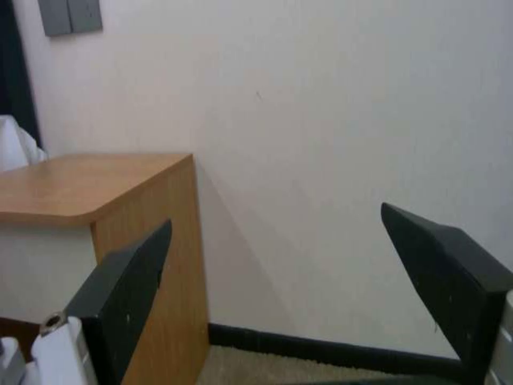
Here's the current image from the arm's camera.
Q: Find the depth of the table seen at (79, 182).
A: The camera is 48.9 cm from the table seen at (79, 182).
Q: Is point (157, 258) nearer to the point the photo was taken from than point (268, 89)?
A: yes
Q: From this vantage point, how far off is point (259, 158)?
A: Approximately 63.2 cm.
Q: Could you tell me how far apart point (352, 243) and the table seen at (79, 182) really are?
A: Roughly 59.2 cm.
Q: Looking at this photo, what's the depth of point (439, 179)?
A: Depth: 55.1 cm.
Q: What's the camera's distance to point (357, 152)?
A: 57.7 cm or so.
